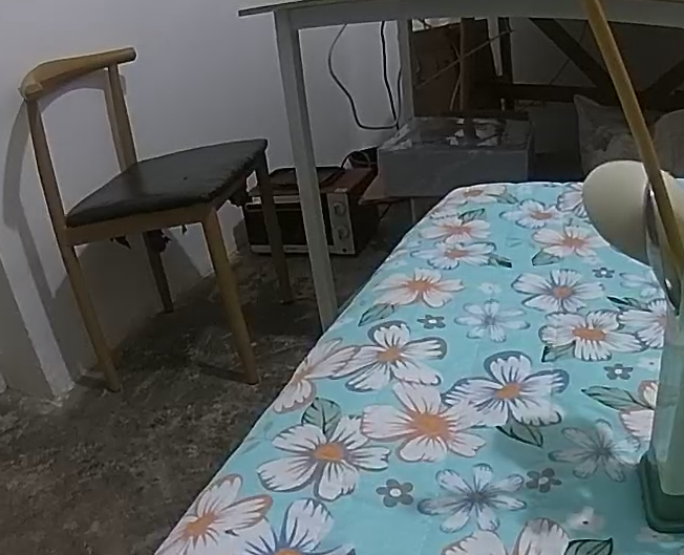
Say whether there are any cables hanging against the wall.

Yes, dark cables are hanging against the wall.

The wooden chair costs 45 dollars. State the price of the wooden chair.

The wooden chair costs 45 dollars.

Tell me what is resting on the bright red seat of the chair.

The chair's seat is black rather than bright red, and nothing is resting on it.

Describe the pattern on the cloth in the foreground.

Large flowers with leaves

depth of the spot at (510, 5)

About 88.9 centimeters

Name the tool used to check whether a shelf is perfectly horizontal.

A spirit level

